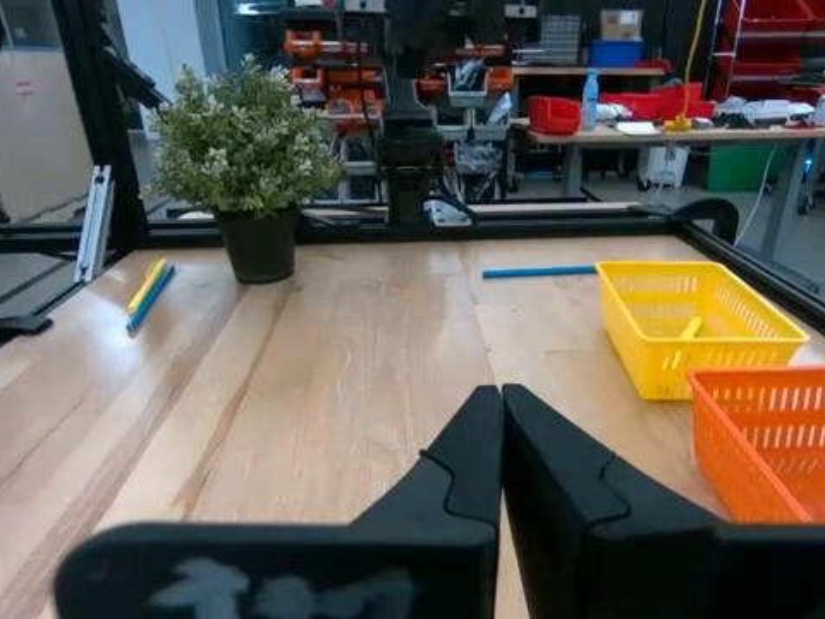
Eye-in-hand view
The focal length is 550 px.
Query: How far are the yellow pencil seen at (157, 269) and the plant pot seen at (260, 239) from each other (mm)?
Result: My estimate is 148 mm.
Query: How wide is the plant pot seen at (260, 239), so I know how far to open the claw (mm)?
Result: I'd estimate 71 mm.
Query: How much distance separates the camera from the plant pot seen at (260, 239) (mm)?
Result: Roughly 575 mm from the viewpoint.
